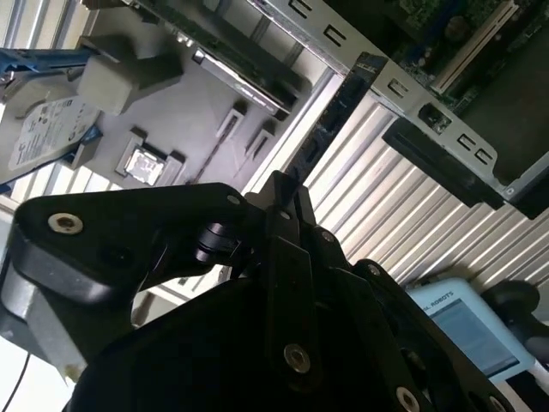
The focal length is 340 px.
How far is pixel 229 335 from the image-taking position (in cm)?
7.1

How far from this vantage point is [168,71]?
308mm

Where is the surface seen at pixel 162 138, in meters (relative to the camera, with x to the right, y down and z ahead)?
(-0.119, -0.072, 0.363)

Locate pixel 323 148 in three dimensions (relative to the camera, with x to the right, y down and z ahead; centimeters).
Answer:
(2.1, -2.4, 14.4)

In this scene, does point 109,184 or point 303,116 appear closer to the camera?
point 303,116

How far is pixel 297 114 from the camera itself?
35.3cm

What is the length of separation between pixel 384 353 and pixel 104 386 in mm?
54

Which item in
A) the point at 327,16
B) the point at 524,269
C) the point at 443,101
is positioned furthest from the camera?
the point at 524,269

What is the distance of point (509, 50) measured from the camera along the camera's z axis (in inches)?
12.34

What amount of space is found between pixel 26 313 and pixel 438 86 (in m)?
0.358

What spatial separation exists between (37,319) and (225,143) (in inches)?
12.17

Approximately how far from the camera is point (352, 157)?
1.232ft

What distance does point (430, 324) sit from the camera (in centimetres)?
9.7

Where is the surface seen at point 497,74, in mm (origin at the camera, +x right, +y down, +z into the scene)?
(215, -127, 324)

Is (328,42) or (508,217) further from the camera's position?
(508,217)

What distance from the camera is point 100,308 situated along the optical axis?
0.223ft

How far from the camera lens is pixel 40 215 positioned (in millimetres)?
71

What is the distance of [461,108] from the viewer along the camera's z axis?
33.9cm

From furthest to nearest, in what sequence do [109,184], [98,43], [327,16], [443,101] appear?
[109,184] → [443,101] → [98,43] → [327,16]

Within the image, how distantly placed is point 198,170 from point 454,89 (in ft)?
0.903

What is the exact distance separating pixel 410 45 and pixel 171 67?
0.738 feet

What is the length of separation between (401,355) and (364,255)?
0.372 metres

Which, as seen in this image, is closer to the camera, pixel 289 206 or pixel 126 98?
pixel 289 206
